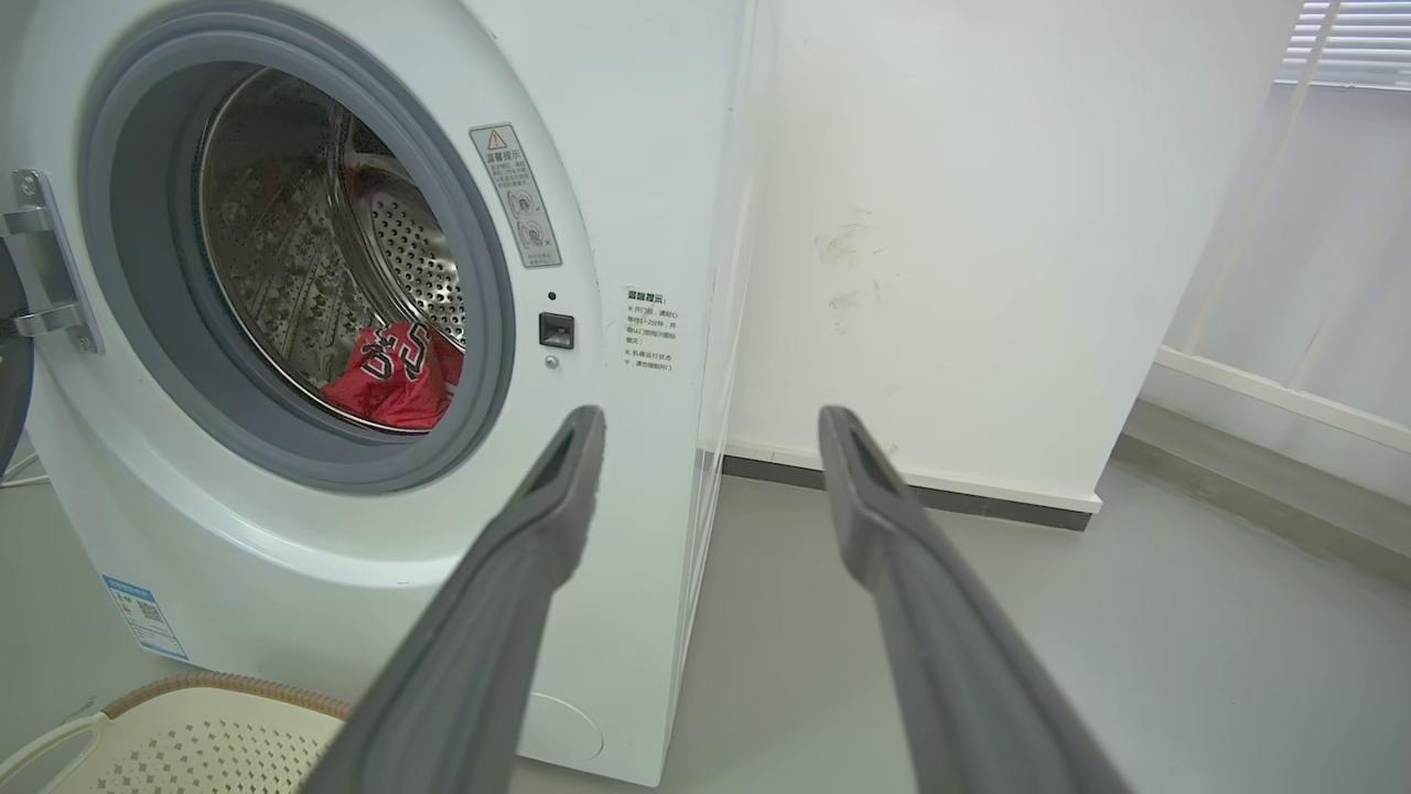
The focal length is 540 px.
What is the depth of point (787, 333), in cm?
95.2
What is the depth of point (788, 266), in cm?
90.4
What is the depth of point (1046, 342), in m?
0.871
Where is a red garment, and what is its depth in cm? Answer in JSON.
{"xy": [394, 387], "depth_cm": 52.9}
